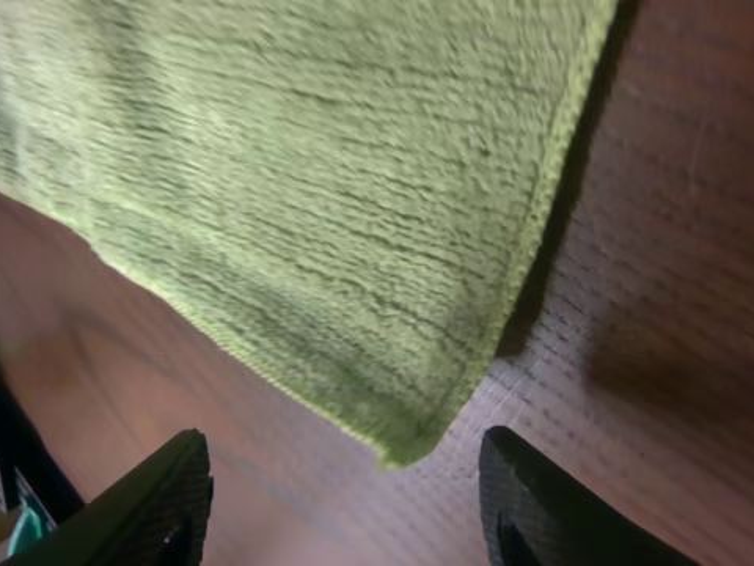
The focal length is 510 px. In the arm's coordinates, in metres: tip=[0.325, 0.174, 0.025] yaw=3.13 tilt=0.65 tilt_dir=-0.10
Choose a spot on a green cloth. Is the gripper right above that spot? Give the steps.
Green cloth: at (296, 154)
Where the gripper would land: (395, 414)
Offset right in the image ≈ -0.043 m
Offset up in the image ≈ 0.050 m
Image right, in the arm's axes = (cos(yaw), sin(yaw)) = (cos(3.13), sin(3.13)) = (-1.000, 0.012)
Image up, in the arm's axes = (-sin(yaw), cos(yaw)) = (-0.012, -1.000)
Move = offset right × image right + offset up × image up = -0.043 × (-1.000, 0.012) + 0.050 × (-0.012, -1.000) = (0.042, -0.051) m
Target = tip + move = (0.325, 0.174) + (0.042, -0.051) = (0.367, 0.123) m
Distance to move = √(0.042² + (-0.051)²) = 0.066 m
Lined up (within 0.02 m)? 0.066 ≥ 0.02, so no
